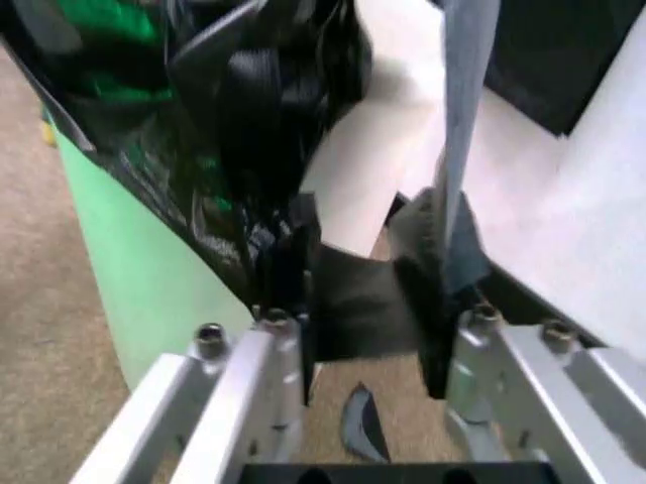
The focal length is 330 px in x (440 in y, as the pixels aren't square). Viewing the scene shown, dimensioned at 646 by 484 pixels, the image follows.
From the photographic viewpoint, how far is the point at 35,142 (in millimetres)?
428

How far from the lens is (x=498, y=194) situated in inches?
17.07

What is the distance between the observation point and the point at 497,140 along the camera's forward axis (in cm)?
41.4

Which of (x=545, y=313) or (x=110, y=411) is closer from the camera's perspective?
(x=110, y=411)

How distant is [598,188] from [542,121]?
0.096 metres

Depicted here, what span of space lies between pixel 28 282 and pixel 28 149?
0.603 ft

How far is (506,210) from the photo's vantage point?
43.5 centimetres

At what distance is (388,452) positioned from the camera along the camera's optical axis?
31.6cm

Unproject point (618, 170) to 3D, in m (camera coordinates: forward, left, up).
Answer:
(0.359, -0.330, 0.061)

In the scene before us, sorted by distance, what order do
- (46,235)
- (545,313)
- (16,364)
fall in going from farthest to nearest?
(545,313), (46,235), (16,364)

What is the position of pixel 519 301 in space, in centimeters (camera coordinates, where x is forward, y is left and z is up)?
(46.2, -28.3, -6.1)

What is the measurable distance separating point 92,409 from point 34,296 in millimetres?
109

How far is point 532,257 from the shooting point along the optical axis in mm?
435

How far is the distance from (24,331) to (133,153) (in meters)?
0.272

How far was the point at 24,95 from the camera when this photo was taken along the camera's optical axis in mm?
485

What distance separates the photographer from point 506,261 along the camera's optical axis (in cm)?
45.6

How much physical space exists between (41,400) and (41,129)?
32.4 centimetres

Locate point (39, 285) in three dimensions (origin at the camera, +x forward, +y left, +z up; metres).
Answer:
(0.312, 0.268, -0.030)

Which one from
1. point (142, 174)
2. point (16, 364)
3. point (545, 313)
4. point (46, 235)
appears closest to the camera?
point (142, 174)

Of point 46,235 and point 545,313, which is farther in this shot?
point 545,313

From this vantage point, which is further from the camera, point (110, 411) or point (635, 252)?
point (635, 252)

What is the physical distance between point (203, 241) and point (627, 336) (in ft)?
1.701

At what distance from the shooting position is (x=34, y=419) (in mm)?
254
